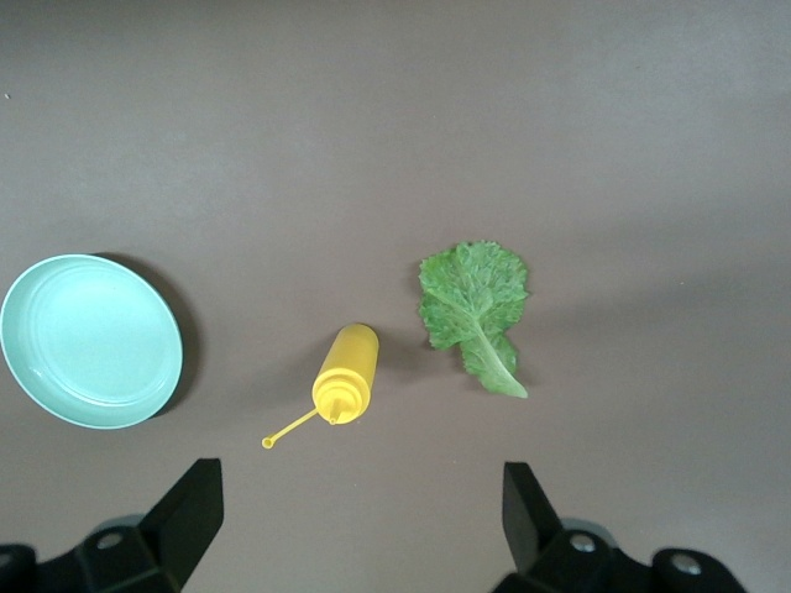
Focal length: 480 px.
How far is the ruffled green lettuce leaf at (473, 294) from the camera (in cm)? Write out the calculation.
Real size ≈ 13.9 cm
Opposite edges: (472, 374), (474, 242)
Size in pixels = √((474 - 472)² + (374 - 242)²) = 132 px
Depth = focal length · real size / size in pixels = 480 · 13.9 / 132 = 50.5 cm
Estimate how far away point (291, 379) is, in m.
0.54
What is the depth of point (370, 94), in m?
0.47
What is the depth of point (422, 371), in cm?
53.1
